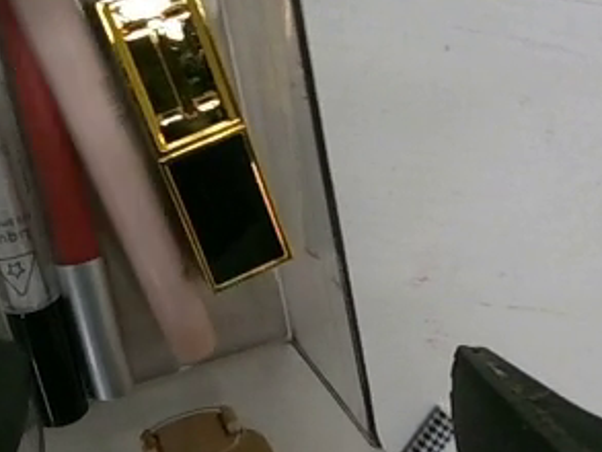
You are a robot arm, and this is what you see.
**Question:** Say the depth of the spot at pixel (81, 120). No need to be exact. Reply in plain English.
**Answer:** The camera is 19 centimetres from the spot at pixel (81, 120).

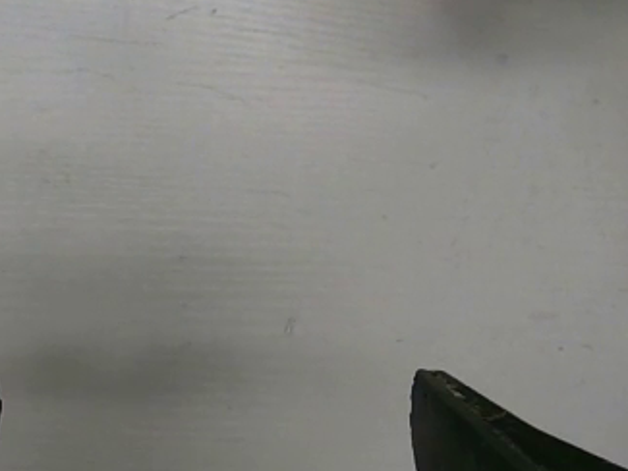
**Question:** Say the depth of the spot at pixel (619, 394). No need to be exact. Reply in plain English.
**Answer:** The camera is 33 centimetres from the spot at pixel (619, 394).

